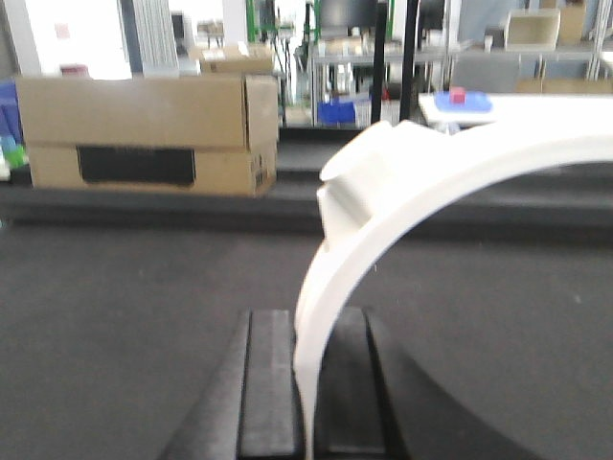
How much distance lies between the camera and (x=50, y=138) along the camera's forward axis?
948 mm

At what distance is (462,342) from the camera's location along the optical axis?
2.071ft

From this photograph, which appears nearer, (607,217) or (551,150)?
(551,150)

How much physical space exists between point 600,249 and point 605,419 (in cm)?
41.3

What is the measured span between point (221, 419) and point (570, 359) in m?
0.640

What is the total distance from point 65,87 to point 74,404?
2.021 ft

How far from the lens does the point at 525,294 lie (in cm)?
72.5

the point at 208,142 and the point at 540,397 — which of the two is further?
the point at 208,142

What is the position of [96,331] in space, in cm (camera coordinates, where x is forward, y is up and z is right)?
(67.4, -16.5, -29.4)

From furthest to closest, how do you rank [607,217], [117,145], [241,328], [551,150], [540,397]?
[117,145] → [607,217] → [540,397] → [241,328] → [551,150]

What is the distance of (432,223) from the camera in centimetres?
87.8

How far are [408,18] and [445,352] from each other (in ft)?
4.516

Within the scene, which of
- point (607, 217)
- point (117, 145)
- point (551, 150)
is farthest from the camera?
point (117, 145)

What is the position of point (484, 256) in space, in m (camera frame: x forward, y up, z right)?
(0.830, -0.074, 0.313)

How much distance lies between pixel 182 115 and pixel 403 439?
2.920 ft

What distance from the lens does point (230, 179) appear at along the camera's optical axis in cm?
92.8

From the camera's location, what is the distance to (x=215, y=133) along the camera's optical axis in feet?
2.946

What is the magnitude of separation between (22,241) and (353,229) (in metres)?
1.022

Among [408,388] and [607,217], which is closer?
[408,388]

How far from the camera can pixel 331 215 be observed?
0.095 metres

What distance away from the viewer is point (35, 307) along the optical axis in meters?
0.733

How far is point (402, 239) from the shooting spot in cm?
89.1

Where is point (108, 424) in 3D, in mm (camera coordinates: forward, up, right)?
(525, -231, -215)
